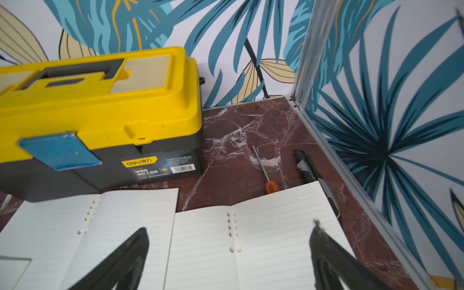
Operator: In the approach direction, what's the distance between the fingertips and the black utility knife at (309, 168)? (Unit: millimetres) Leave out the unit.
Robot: 199
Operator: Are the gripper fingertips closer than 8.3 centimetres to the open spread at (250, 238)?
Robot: No
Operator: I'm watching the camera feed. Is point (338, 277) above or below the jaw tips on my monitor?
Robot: Below
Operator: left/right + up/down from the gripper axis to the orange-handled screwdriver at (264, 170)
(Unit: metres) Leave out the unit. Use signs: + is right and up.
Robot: 0.069, -0.100
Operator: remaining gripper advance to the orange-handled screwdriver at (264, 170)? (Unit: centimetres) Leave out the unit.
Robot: 20.1
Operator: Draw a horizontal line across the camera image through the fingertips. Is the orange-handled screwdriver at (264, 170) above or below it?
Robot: Above
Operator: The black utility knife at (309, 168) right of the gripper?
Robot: Yes
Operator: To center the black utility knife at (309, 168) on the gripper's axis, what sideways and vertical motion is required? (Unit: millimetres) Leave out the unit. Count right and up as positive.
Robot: 155, -93
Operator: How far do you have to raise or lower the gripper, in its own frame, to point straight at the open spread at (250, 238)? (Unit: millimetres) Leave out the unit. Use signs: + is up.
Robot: -143
